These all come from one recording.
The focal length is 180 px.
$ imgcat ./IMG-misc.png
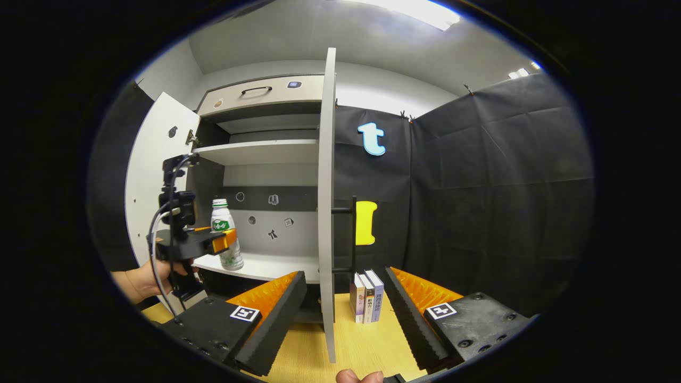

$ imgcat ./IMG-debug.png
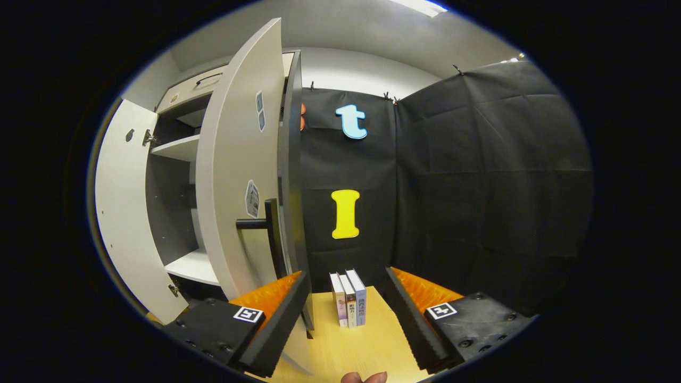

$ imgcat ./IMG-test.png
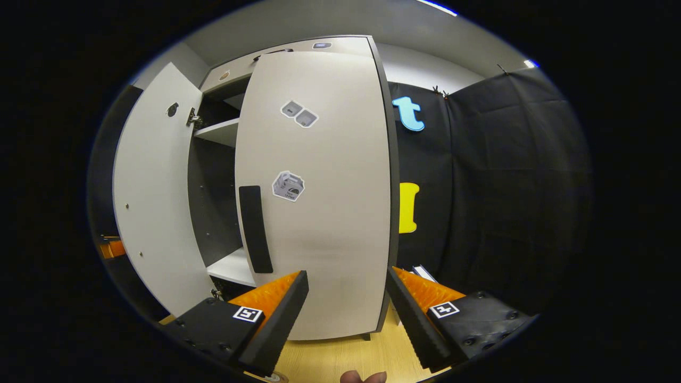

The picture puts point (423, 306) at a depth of 73 millimetres.
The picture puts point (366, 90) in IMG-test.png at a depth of 272 millimetres.
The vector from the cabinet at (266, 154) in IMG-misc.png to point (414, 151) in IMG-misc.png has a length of 1010 millimetres.
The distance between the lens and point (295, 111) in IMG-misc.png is 530 millimetres.
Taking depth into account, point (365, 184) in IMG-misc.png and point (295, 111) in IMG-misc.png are 681 millimetres apart.
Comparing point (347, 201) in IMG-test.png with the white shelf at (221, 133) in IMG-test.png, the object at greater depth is the white shelf at (221, 133) in IMG-test.png.
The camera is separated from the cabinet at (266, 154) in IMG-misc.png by 561 millimetres.
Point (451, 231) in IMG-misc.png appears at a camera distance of 789 millimetres.
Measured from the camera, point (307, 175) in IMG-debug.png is 913 millimetres away.
